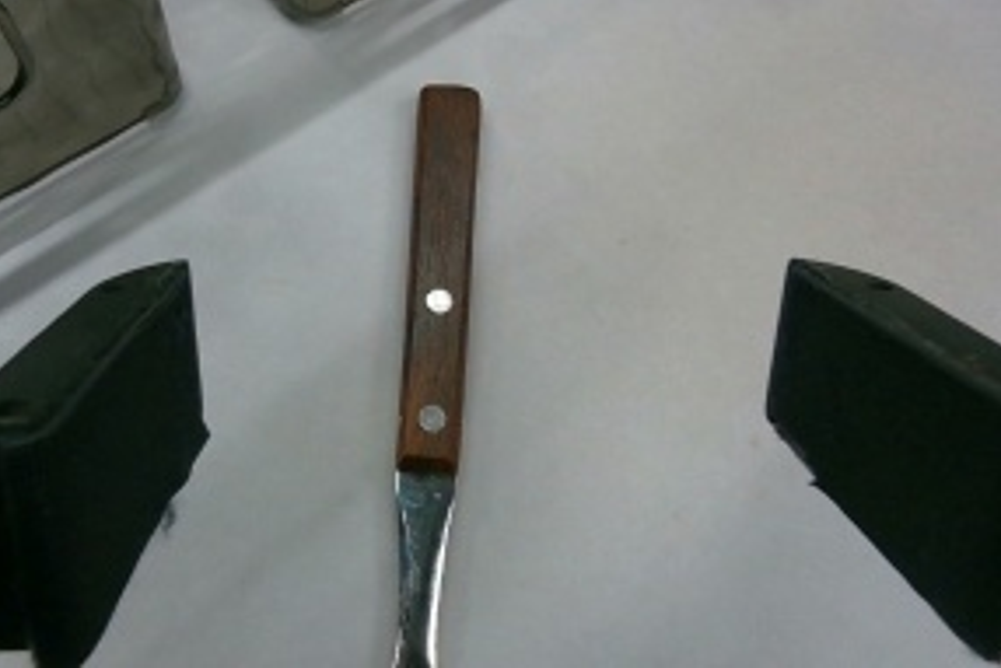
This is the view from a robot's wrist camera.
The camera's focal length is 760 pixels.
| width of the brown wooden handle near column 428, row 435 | 1.3 centimeters |
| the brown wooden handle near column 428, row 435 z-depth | 16.0 centimeters |
